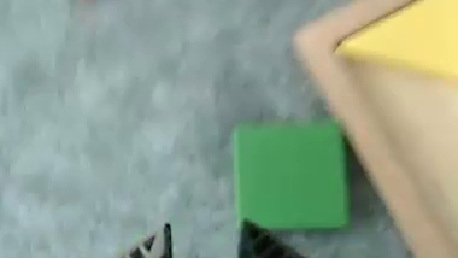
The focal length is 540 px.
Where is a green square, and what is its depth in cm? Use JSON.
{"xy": [291, 175], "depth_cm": 16.9}
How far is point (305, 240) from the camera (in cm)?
17.3
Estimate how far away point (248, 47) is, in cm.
18.4
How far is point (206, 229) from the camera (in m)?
0.179
